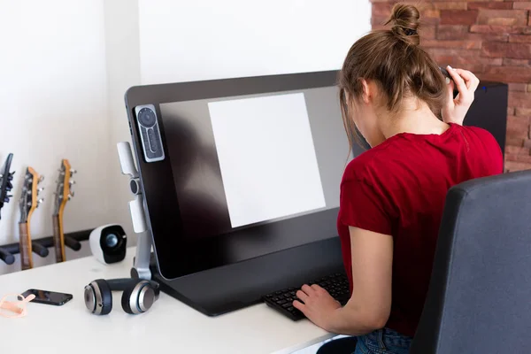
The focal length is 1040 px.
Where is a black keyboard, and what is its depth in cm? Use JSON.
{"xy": [289, 296], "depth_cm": 248.3}
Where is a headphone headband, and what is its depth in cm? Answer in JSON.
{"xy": [127, 283], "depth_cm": 249.7}
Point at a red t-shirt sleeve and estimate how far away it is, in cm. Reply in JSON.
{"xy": [363, 207], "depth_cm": 219.6}
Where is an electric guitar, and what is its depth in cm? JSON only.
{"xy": [59, 207], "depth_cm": 295.4}
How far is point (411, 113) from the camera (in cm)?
230.4
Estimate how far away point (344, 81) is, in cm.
236.1
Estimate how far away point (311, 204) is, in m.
2.796
